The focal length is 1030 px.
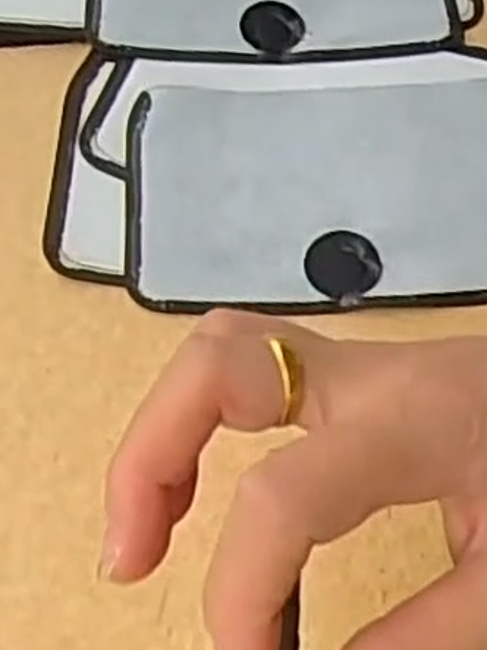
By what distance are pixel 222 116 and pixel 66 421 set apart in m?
0.191

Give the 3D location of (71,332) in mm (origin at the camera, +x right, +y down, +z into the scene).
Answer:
(-86, 3, 519)

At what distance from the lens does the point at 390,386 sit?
0.215m

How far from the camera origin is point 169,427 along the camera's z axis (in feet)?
0.696

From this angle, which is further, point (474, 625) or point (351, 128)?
point (351, 128)

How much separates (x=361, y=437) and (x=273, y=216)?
1.159 feet

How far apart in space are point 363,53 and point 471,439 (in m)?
0.424

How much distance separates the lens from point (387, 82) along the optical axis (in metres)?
0.584

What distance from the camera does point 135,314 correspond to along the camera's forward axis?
0.524m

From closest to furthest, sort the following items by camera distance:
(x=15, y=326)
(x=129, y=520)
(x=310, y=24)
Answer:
(x=129, y=520) → (x=15, y=326) → (x=310, y=24)

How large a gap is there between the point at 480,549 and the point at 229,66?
417 mm

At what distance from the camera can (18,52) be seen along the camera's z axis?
1.947 ft

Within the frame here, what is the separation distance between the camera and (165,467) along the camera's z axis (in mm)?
213

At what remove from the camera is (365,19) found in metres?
0.607

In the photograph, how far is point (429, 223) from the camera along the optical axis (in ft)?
1.789

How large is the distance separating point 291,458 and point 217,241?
34.8 cm

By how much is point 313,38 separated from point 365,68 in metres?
0.037

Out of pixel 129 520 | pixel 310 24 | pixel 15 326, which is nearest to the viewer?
pixel 129 520

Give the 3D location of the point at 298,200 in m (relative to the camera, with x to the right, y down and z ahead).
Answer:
(0.029, -0.067, 0.550)

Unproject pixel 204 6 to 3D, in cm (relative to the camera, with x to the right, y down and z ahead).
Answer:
(-2.3, -18.8, 59.4)

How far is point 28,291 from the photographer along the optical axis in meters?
0.527

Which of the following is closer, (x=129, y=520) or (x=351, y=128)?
(x=129, y=520)
